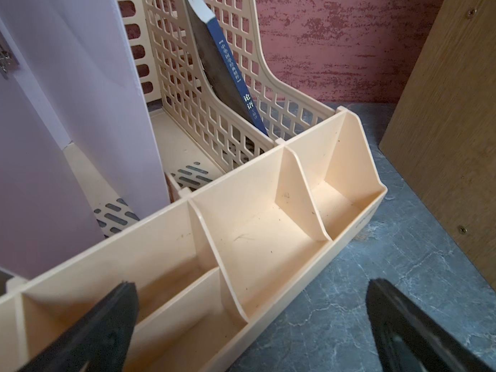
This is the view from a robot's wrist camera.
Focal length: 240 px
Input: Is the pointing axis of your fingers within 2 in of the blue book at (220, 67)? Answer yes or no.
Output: No.
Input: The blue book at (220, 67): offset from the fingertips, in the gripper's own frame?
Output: Left 1.0 in, up 2.4 in, forward 5.1 in.
